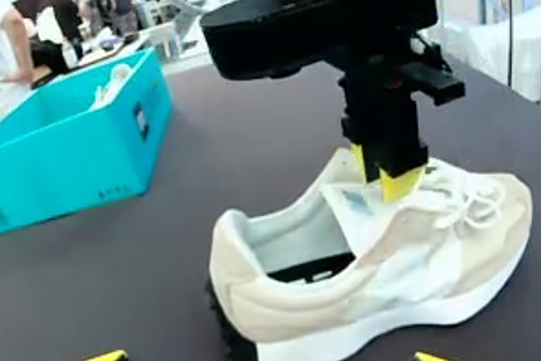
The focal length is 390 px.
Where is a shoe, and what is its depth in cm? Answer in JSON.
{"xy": [461, 250], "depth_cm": 25.1}
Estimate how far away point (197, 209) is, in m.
0.47
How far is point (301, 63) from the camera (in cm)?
15.9
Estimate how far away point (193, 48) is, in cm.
270.1
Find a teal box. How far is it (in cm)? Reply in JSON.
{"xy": [61, 156], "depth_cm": 46.8}
